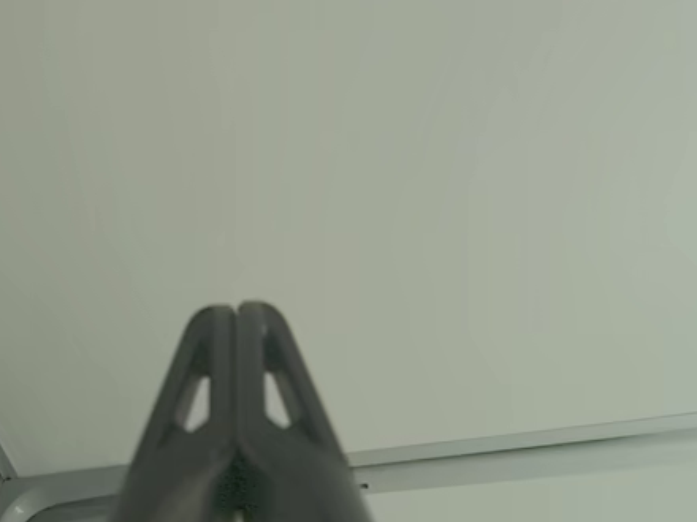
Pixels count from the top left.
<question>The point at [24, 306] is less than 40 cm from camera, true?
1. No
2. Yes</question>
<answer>1</answer>
